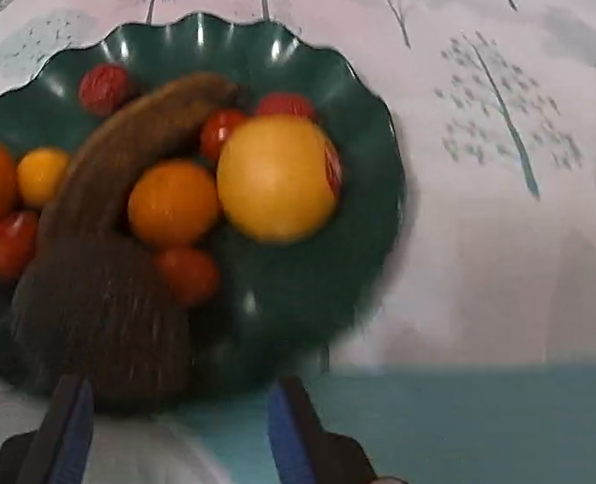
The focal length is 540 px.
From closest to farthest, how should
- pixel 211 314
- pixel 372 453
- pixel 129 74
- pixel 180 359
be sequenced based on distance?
1. pixel 180 359
2. pixel 372 453
3. pixel 211 314
4. pixel 129 74

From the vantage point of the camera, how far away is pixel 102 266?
0.576 ft

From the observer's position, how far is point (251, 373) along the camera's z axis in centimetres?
19.7

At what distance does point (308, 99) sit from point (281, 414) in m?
0.208

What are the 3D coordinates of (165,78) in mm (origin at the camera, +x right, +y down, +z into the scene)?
(-76, -98, 300)

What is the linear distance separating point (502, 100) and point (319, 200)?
0.153 m

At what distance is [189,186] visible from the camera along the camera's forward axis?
224 millimetres

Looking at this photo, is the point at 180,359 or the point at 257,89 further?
the point at 257,89

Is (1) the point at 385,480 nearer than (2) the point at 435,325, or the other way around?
(1) the point at 385,480

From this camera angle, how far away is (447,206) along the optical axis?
0.850ft

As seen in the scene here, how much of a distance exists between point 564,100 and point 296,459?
0.952ft

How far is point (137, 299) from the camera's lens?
0.175 metres

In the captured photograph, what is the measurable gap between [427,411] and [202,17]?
0.251m

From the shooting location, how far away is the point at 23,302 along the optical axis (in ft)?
0.570

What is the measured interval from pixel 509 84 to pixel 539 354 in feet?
0.548

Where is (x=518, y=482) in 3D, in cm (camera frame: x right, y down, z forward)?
(9.6, 9.6, 19.2)

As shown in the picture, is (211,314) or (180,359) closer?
(180,359)

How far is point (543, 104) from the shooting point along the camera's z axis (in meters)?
0.294

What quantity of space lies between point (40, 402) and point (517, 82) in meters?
0.319

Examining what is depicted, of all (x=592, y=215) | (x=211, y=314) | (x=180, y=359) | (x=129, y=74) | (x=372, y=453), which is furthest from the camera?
(x=129, y=74)

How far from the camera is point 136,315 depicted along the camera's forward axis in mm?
174

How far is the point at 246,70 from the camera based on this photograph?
297mm

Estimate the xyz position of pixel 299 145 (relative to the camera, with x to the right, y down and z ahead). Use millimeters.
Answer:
(1, -39, 216)
